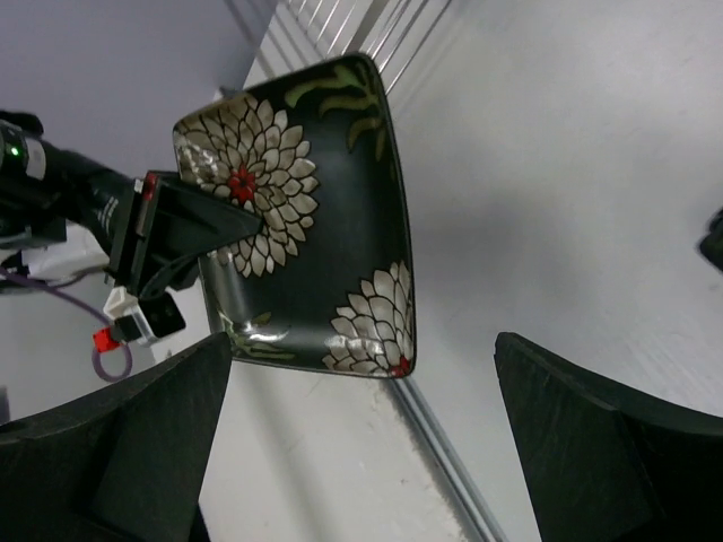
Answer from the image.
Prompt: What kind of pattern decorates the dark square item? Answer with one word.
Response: Floral

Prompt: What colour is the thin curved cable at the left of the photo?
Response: The thin curved cable is purple.

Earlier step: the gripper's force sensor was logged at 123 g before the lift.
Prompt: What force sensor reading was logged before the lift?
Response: 123 g

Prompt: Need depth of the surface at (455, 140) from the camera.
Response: Close to 43.1 cm.

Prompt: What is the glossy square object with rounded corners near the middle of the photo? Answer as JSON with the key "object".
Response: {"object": "plate"}

